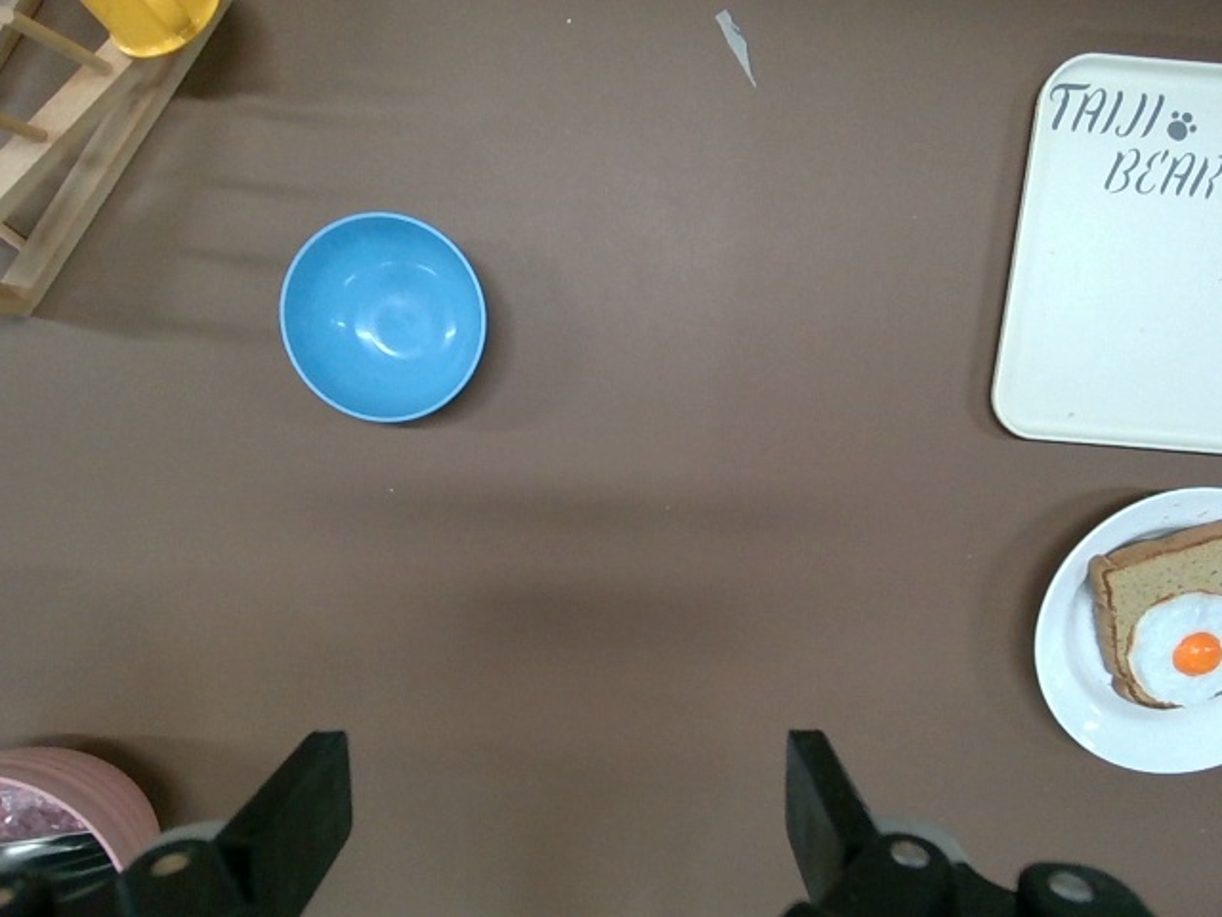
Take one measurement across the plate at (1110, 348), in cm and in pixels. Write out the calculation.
Real size ≈ 26.7 cm
Opposite edges: (1105, 444), (1134, 58)
Size in the image = sqrt((1134 - 1105)^2 + (444 - 58)^2) = 387 px
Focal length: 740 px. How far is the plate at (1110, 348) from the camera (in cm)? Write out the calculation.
Depth = focal length * real size / size in the image = 740 * 26.7 / 387 = 51.1 cm
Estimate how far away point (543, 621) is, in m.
0.567
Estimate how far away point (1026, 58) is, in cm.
50.6
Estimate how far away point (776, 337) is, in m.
0.534
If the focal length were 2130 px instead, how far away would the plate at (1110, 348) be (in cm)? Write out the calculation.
Depth = focal length * real size / size in the image = 2130 * 26.7 / 387 = 147.0 cm
